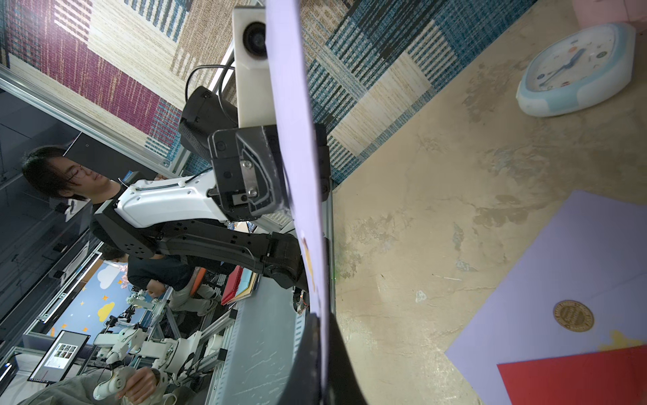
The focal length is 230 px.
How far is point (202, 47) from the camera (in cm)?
51.7
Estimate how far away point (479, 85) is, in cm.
42.4
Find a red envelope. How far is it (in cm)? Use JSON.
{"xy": [576, 380], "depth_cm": 18.7}
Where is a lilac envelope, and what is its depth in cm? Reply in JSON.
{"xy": [585, 259], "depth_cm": 21.4}
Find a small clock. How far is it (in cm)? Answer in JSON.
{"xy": [580, 71], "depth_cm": 26.2}
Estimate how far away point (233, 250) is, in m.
0.419
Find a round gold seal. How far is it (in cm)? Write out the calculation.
Pixel: (571, 314)
Endpoints: (569, 329), (578, 302)
Size in pixels = √((578 - 569)² + (329 - 302)²) = 28 px
Real size ≈ 2.5 cm
Distance = focal length × real size / size in pixels = 230 × 2.5 / 28 = 20.5 cm
